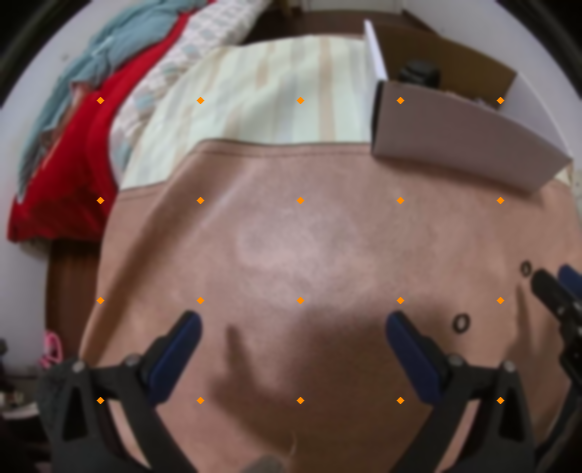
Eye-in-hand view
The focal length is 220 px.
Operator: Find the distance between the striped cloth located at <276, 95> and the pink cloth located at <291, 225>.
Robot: ~126 millimeters
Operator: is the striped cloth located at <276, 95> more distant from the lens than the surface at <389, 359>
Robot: yes
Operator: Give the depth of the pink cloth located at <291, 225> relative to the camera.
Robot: Roughly 150 millimeters.
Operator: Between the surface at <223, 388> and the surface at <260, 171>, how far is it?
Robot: Approximately 164 millimeters.
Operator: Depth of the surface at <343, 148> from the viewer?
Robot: It's roughly 159 millimeters from the lens.
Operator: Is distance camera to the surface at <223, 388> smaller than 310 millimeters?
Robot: yes
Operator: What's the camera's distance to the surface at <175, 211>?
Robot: 156 millimeters, roughly.
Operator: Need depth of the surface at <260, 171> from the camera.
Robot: Roughly 165 millimeters.
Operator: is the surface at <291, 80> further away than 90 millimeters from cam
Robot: yes
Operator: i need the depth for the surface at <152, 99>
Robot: It's about 230 millimeters away.
